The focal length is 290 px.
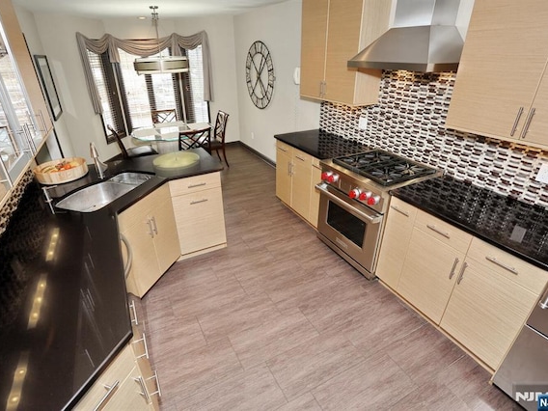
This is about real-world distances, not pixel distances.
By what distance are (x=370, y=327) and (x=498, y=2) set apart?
2.18 metres

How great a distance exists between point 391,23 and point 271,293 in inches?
98.6

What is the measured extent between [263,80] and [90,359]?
15.8 ft

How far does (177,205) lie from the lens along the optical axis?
268 centimetres

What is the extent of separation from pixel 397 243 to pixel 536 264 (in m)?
0.89

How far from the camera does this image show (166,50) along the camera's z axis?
5.57 meters

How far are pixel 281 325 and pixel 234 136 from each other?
197 inches

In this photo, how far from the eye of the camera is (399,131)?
278 centimetres

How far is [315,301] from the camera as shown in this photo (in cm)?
249

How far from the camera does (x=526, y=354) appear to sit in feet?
5.41

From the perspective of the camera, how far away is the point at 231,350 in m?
2.07

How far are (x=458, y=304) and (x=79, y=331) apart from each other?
2185mm

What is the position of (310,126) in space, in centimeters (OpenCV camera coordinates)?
(50, -109, 409)

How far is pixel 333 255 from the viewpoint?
305 cm

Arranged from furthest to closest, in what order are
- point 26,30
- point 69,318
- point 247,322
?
point 26,30 > point 247,322 > point 69,318

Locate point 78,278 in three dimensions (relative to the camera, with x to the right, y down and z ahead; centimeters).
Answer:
(-96, 36, 141)

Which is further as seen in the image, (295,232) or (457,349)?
(295,232)

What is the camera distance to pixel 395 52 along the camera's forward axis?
2.14 m

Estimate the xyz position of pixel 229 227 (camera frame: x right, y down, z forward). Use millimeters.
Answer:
(-544, 262, 3520)

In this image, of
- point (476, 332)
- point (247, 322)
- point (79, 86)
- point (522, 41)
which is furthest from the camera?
point (79, 86)

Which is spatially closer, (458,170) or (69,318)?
(69,318)

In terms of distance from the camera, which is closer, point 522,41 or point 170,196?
point 522,41

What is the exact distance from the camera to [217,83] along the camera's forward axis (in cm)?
602
